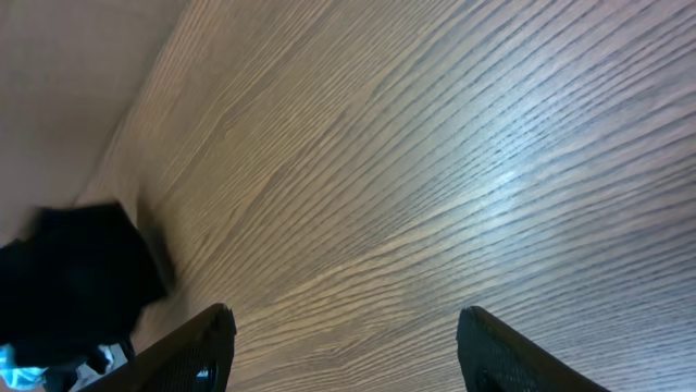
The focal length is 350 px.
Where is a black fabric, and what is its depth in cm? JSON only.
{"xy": [81, 282], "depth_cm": 44.1}
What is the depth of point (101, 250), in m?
0.461
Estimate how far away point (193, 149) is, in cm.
46.8
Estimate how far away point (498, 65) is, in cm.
24.7
